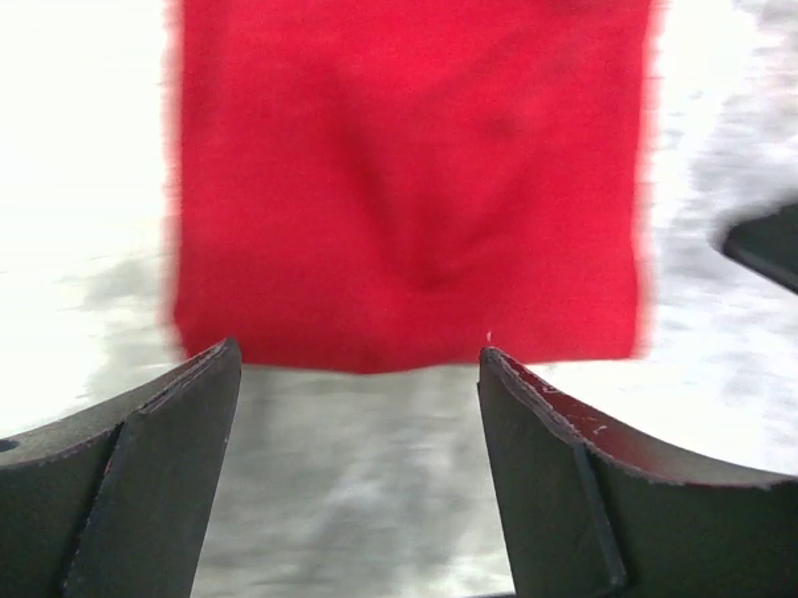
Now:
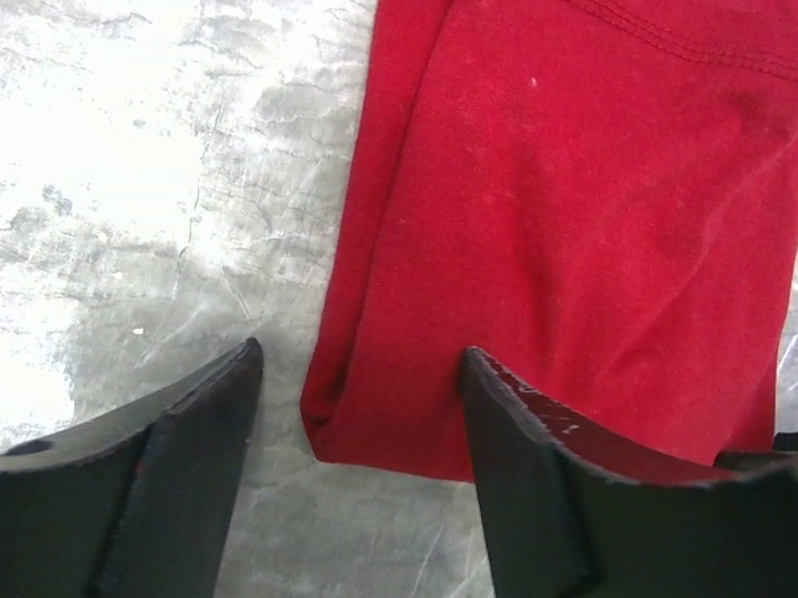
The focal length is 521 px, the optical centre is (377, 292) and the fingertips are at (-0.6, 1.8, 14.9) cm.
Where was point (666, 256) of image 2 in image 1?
[491, 139]
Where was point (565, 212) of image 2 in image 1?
[379, 113]
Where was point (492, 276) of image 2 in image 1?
[319, 180]
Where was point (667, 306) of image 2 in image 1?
[505, 186]
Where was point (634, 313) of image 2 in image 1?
[469, 197]
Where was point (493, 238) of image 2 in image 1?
[313, 145]
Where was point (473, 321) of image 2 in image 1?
[311, 222]
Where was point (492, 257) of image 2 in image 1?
[316, 164]
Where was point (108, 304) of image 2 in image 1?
out of view
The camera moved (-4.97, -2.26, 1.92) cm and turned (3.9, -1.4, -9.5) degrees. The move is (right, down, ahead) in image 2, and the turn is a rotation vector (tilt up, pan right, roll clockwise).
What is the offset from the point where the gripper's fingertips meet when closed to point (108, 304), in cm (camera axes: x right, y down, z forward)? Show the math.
Match in image 1: out of view, so can't triangulate
Depth by eye ≈ 13.8 cm
Right of the camera = (x − centre x) × depth / focal length = (108 − 377) × 13.8 / 521 = -7.1 cm
Down from the camera = (y − centre y) × depth / focal length = (304 − 292) × 13.8 / 521 = 0.3 cm
From the fingertips = (right, down, depth) − fingertips = (-7.1, 0.3, 13.8) − (-0.6, 1.8, 14.9) = (-6.5, -1.5, -1.1) cm
Would the fingertips close on that exact spot? no
